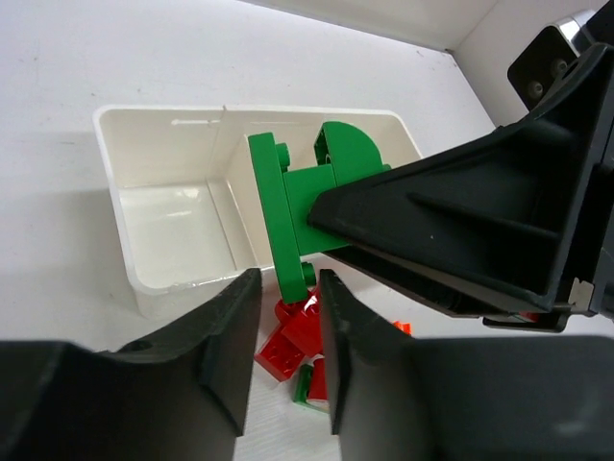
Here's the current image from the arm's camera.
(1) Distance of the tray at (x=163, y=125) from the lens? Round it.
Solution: about 29 cm
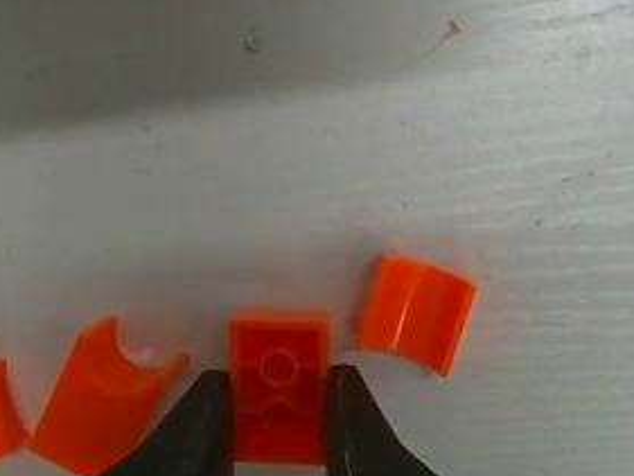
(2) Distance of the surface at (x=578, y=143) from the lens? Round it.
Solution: about 15 cm
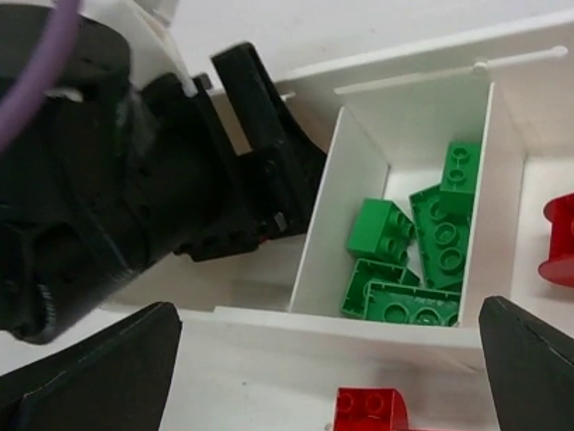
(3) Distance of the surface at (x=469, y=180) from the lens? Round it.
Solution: about 27 cm
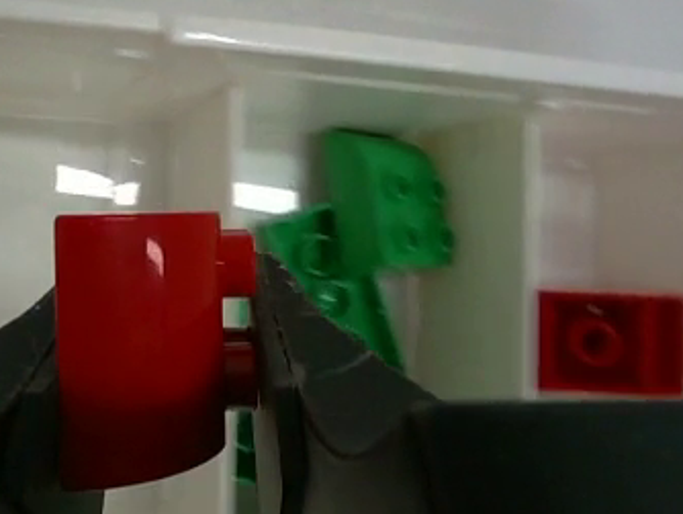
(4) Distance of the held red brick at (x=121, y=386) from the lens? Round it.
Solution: about 10 cm
